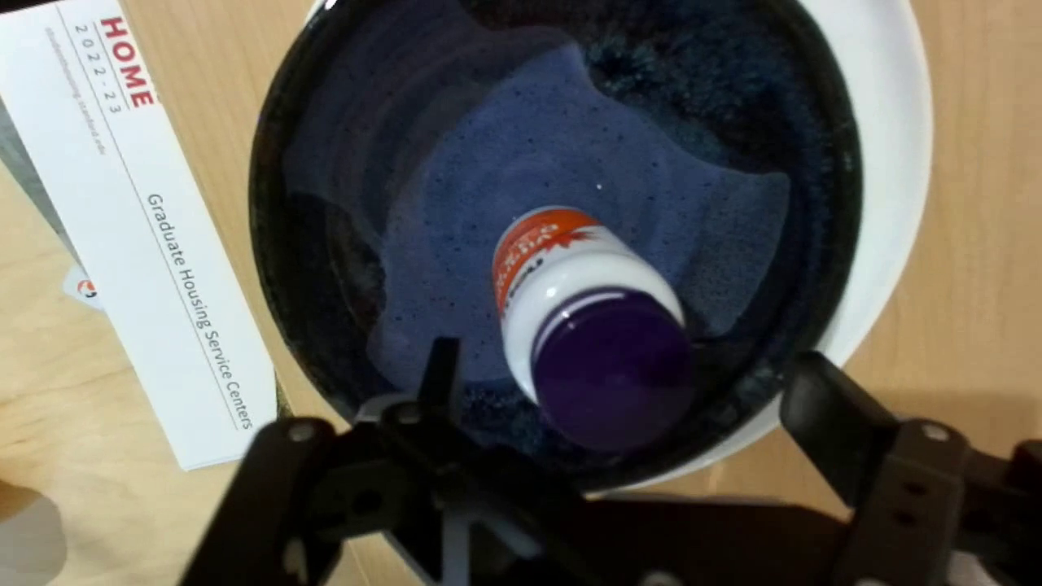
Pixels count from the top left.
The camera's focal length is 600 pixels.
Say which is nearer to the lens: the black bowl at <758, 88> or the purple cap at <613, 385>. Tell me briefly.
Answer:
It looks like the purple cap is nearer.
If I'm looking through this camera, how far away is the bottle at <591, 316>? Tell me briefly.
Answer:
Maybe 14.7 cm.
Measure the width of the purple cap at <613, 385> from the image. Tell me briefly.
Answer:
Probably around 4.0 cm.
